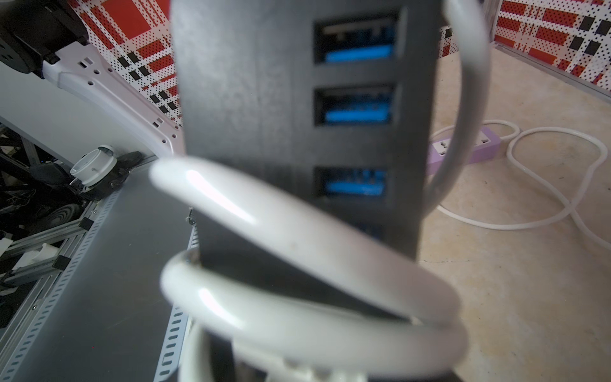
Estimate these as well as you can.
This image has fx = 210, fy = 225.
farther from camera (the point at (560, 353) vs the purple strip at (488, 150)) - The purple strip at (488, 150)
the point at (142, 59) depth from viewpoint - 564 millimetres
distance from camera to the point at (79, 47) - 297 millimetres
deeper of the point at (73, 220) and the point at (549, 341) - The point at (73, 220)
